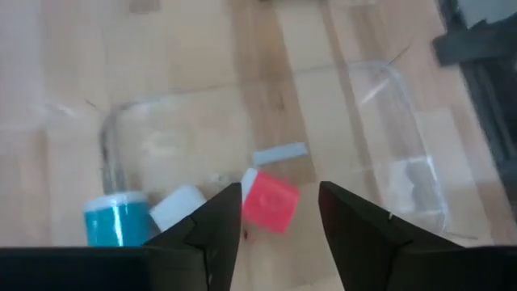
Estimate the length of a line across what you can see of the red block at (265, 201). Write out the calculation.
Actual size: about 2.9 cm
Edges: (256, 225), (275, 178)
Apparent size = sqrt((275 - 256)^2 + (225 - 178)^2) = 51 px
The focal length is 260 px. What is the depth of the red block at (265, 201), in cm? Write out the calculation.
Distance = focal length * actual size / apparent size = 260 * 2.9 / 51 = 14.8 cm
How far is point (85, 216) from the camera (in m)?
0.14
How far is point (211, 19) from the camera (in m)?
0.20
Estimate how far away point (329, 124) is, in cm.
19.5
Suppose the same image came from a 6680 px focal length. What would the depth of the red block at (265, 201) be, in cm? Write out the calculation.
Distance = focal length * actual size / apparent size = 6680 * 2.9 / 51 = 379.8 cm
